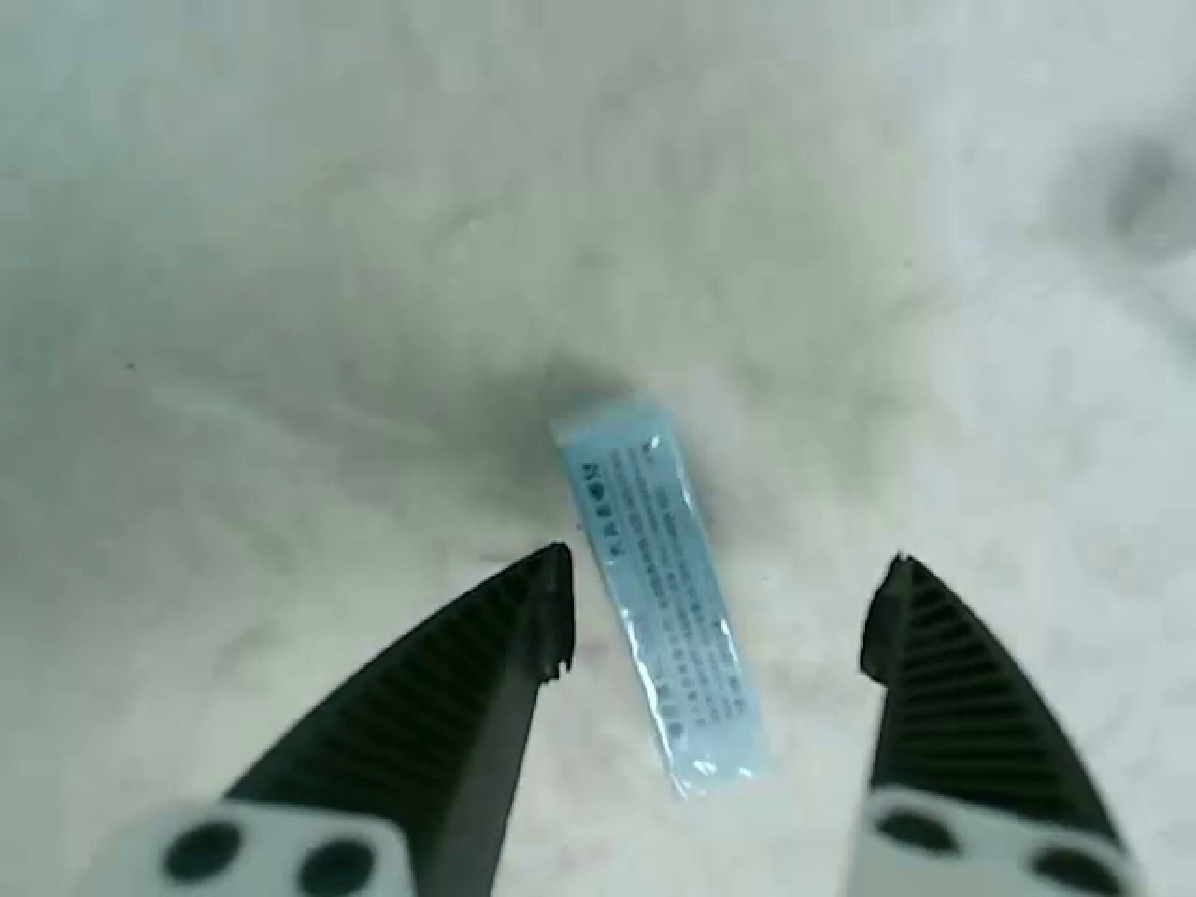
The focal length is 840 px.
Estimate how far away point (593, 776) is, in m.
0.155
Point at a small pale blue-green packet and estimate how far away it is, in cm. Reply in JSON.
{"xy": [658, 598], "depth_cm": 13.9}
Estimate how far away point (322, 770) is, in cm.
8.6
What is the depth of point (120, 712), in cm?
14.3
